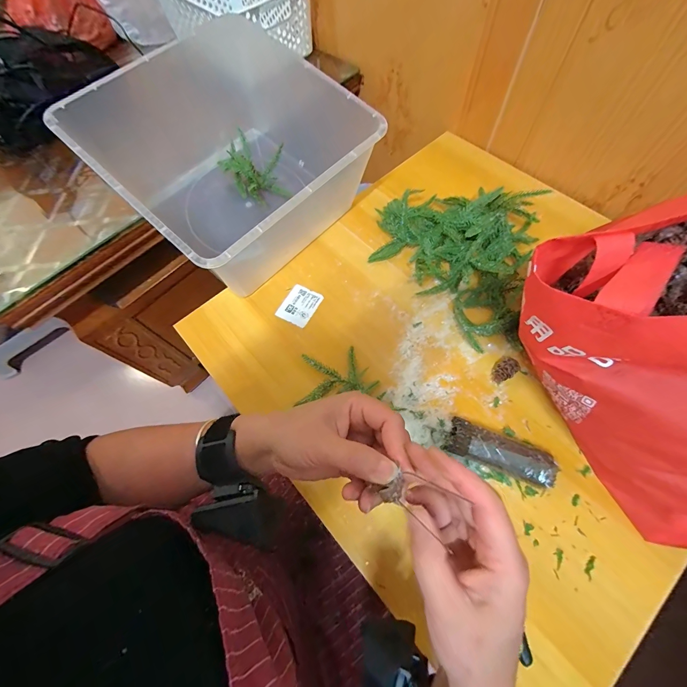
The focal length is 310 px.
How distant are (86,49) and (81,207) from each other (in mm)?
401

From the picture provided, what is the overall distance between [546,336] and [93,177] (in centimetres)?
75.5

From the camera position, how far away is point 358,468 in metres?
0.19

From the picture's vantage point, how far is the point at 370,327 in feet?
1.41

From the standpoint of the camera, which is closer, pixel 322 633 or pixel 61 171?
pixel 322 633

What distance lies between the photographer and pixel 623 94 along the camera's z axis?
396 millimetres

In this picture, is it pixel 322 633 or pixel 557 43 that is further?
pixel 557 43

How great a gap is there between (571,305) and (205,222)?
501mm

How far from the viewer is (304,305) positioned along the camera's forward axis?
0.45 m

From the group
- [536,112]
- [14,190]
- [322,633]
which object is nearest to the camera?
[322,633]

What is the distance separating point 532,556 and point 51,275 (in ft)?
2.38

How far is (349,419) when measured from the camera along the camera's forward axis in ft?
0.74

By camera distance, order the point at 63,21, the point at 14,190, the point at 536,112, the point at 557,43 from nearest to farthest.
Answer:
the point at 557,43, the point at 536,112, the point at 14,190, the point at 63,21

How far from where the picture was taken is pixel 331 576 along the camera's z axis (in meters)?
0.37

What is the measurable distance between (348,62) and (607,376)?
76.7 cm

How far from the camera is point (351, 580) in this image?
1.172 feet

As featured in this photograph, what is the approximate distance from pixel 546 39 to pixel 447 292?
36.0cm

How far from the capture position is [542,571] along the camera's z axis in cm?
31.1

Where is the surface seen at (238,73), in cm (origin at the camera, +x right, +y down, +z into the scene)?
(-17.2, -44.3, 51.1)

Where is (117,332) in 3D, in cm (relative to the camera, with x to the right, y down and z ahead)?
(-45.9, -2.2, 63.3)

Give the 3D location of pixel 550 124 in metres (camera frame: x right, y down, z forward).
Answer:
(0.317, -0.336, 0.476)

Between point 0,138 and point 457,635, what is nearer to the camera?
point 457,635

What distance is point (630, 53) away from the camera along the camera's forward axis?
14.48 inches
